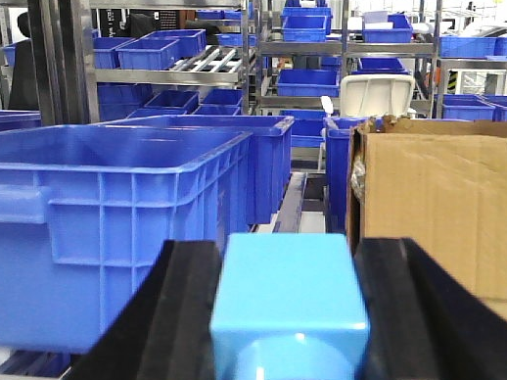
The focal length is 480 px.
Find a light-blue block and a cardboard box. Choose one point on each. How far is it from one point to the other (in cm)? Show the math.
Light-blue block: pixel (289, 327), depth ≈ 8.6 cm
Cardboard box: pixel (497, 198), depth ≈ 47.5 cm
Offset in the image plane ≈ 20.9 cm
Depth offset = 47.5 - 8.6 = 38.9 cm
Straight-line distance = √(offset in the image plane² + depth offset²) = √(20.9² + 38.9²) = 44.2 cm
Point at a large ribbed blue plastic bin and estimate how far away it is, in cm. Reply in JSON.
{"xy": [77, 205], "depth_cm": 40.0}
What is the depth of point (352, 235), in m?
0.544
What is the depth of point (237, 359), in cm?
8.5
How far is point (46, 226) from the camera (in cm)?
40.7
